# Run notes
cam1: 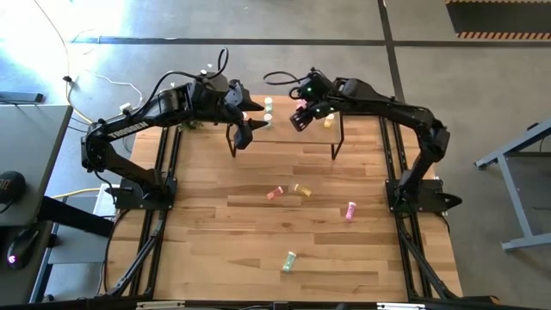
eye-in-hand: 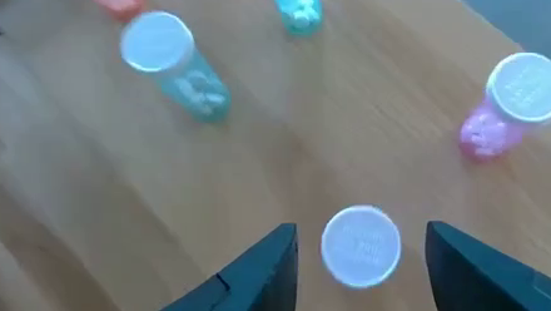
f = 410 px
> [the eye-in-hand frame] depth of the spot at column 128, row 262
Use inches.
The depth is 14.4 in.
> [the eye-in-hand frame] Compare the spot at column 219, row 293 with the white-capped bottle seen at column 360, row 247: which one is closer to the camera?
The closer one is the spot at column 219, row 293.
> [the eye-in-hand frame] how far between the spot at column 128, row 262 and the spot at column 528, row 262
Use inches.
It comes to 12.3 in.
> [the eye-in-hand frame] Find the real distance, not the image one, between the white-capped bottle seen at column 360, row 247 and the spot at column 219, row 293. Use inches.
Straight line: 2.9 in.
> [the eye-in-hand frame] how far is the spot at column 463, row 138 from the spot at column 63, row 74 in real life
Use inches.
Just about 8.7 in.
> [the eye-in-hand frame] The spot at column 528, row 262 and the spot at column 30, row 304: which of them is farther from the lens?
The spot at column 30, row 304 is the more distant one.
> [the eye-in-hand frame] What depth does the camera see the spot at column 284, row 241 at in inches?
I'd estimate 3.6 in.
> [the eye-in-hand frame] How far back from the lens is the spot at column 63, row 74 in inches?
I'd say 9.7 in.
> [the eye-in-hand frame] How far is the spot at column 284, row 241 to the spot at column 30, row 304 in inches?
Looks like 14.6 in.
